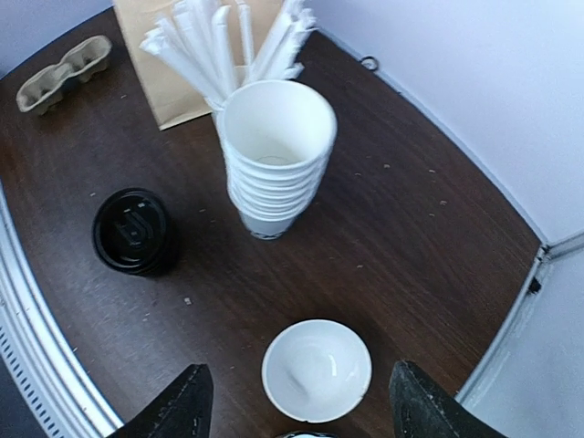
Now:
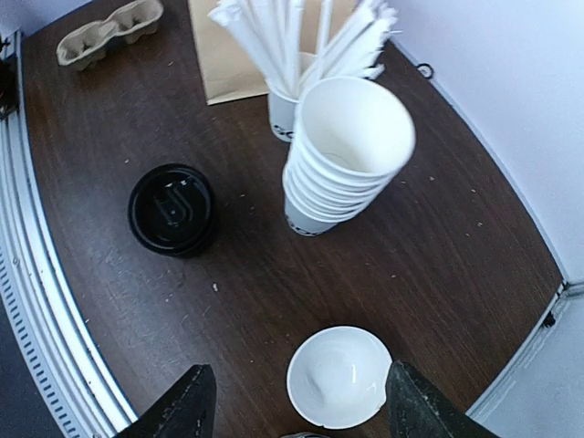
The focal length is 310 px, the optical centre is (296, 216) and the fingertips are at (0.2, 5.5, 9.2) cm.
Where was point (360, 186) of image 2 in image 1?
[295, 178]
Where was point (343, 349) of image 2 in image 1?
[318, 343]
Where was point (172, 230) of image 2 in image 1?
[135, 250]
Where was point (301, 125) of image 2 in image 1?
[225, 135]
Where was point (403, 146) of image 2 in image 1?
[326, 131]
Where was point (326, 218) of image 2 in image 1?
[276, 217]
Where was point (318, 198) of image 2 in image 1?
[262, 199]
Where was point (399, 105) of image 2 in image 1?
[316, 96]
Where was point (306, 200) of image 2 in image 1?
[251, 204]
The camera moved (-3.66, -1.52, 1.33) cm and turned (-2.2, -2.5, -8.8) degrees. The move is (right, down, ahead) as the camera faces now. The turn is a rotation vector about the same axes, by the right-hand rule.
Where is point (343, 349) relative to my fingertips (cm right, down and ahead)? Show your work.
Match in image 1: (318, 343)
Lens distortion: too large to triangulate
Estimated depth ≈ 33.1 cm
Right of the camera ≈ 5.4 cm
Down from the camera ≈ 15.2 cm
From the fingertips = (right, down, depth) - fingertips = (5.4, 15.2, 33.1) - (0.2, 5.5, 9.2) = (5.2, 9.7, 23.9) cm
Between the fingers? no
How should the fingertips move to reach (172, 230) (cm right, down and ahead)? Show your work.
Match in image 1: (135, 250)
Lens distortion: too large to triangulate
Estimated depth ≈ 28.3 cm
Right of the camera ≈ -11.9 cm
Down from the camera ≈ 1.3 cm
From the fingertips = (right, down, depth) - fingertips = (-11.9, 1.3, 28.3) - (0.2, 5.5, 9.2) = (-12.1, -4.2, 19.1) cm
Between the fingers? no
